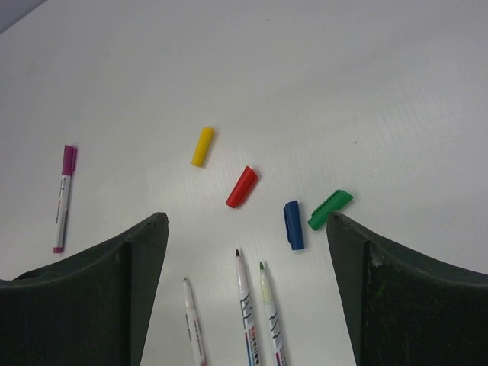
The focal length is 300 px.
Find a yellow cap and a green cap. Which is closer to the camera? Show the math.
Yellow cap: at (207, 131), depth ≈ 30.9 cm
Green cap: at (339, 198), depth ≈ 24.4 cm
Comparison: 24.4 < 30.9
Closer: green cap
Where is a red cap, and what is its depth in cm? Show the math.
Pixel: (248, 179)
Edges: (231, 207), (253, 171)
Size in the image = sqrt((253 - 231)^2 + (207 - 171)^2) = 42 px
Actual size ≈ 4.0 cm
Depth = focal length * actual size / size in the image = 300 * 4.0 / 42 = 28.6 cm
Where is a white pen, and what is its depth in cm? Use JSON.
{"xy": [192, 318], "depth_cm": 28.4}
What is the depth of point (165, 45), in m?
0.37
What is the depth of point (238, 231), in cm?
28.4
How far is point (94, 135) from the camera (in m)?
0.39
